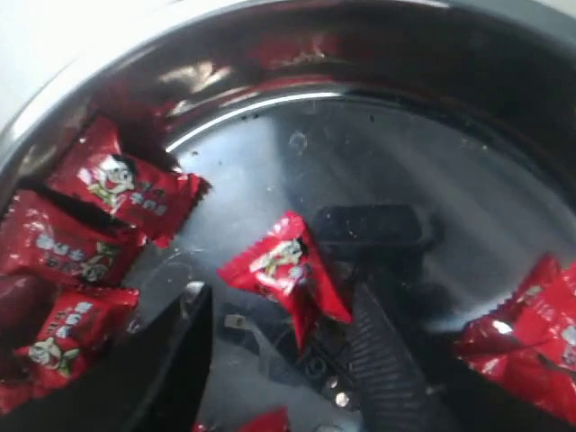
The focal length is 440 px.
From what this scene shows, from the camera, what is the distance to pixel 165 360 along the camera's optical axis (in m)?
0.078

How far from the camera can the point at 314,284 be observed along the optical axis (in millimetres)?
135

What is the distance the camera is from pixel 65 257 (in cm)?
13.9

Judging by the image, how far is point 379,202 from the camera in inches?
5.51

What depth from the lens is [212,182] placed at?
15.1cm

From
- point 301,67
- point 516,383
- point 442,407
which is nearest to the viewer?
point 442,407

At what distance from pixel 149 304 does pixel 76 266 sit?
0.089 ft

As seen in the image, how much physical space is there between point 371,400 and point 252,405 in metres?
0.055

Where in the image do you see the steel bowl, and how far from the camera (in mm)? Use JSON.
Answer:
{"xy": [270, 99], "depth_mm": 147}

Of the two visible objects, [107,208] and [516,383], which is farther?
[107,208]

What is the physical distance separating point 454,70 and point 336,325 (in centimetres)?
8.2

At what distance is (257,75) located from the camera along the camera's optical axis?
0.139 m

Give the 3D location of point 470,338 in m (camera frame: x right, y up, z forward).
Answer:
(0.053, -0.041, 0.130)

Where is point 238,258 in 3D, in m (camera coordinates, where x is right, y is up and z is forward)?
(-0.016, -0.021, 0.146)

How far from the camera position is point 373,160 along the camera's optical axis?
0.141 meters

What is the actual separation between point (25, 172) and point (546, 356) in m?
0.151

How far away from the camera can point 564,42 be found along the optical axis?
0.326 feet

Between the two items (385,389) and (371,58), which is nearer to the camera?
(385,389)
